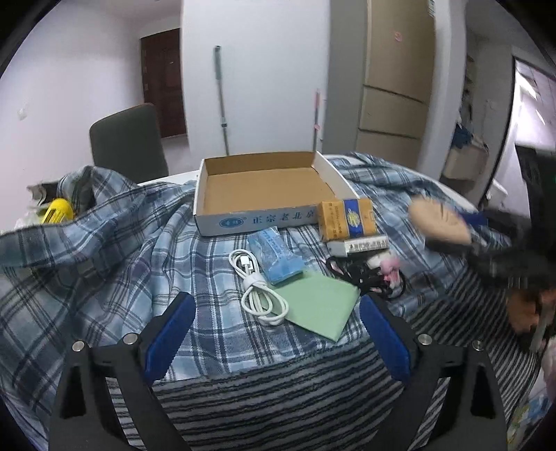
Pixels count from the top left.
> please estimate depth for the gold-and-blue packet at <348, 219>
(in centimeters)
It's 28.3 cm away.
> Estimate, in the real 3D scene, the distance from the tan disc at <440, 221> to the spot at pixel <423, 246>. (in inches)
About 6.1 in.
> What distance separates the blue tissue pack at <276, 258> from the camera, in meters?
It's roughly 0.229 m from the lens.
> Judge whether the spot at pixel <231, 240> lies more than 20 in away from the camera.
nope
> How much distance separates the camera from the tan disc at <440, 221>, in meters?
0.154 m.
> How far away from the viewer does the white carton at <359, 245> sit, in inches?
Somewhere near 9.2 in.
